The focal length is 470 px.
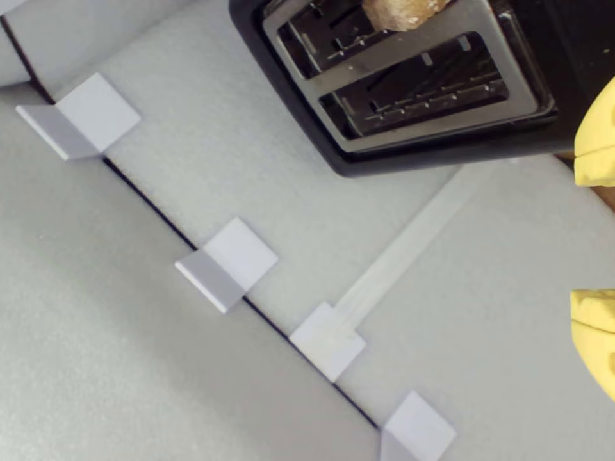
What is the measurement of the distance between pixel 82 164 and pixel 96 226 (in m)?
0.09

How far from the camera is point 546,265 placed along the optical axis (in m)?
0.61

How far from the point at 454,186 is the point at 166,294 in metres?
0.38

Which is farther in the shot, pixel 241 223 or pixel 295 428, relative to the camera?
pixel 241 223

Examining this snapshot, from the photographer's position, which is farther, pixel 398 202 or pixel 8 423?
pixel 398 202

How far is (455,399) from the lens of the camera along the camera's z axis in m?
0.56

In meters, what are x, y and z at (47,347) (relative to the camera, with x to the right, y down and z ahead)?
(-0.192, 0.087, 0.361)

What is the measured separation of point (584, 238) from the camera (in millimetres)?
635

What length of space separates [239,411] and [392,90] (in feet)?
1.12

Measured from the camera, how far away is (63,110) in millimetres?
538

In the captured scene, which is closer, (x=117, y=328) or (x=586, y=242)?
(x=117, y=328)

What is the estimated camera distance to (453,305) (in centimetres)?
58.1

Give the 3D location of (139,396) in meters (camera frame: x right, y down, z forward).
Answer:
(-0.129, 0.128, 0.373)

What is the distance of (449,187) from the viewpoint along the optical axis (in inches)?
24.41

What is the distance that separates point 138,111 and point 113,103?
2.7cm

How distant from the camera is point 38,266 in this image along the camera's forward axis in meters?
0.40

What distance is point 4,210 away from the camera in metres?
0.41
